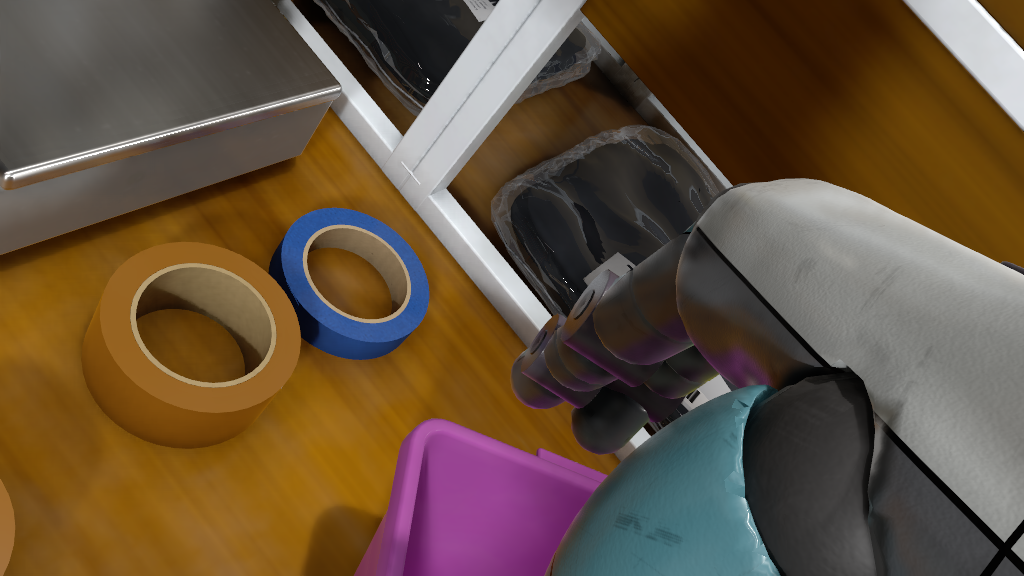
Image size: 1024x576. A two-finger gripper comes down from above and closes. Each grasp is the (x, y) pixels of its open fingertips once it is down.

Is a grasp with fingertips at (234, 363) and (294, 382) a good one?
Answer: Yes

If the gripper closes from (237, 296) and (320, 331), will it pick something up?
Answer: No

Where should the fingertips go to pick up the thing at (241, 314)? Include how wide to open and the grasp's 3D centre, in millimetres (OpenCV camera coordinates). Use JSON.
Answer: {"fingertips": [[63, 314], [155, 337]], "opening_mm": 49, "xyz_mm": [-228, 22, 486]}

